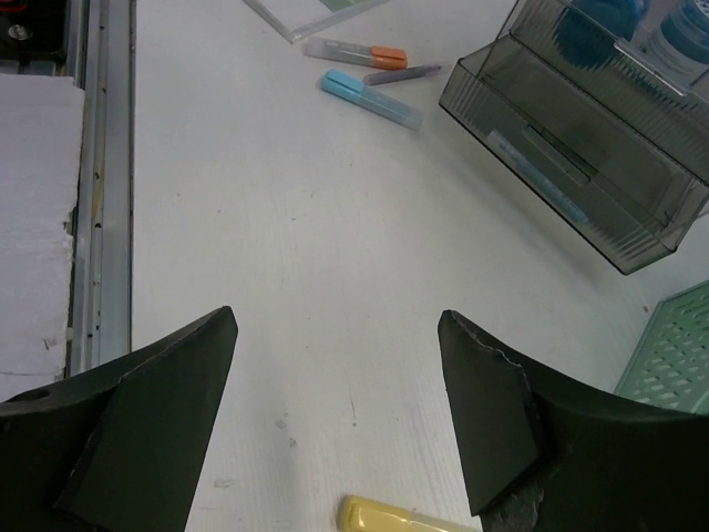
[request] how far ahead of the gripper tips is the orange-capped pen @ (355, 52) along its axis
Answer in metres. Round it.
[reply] 0.43
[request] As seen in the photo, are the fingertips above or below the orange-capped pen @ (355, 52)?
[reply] Below
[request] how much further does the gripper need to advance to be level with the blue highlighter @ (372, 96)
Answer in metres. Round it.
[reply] 0.36
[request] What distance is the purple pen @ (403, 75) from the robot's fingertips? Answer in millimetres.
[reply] 438
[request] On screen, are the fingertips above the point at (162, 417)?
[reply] Yes
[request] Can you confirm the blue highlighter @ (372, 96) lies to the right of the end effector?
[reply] Yes
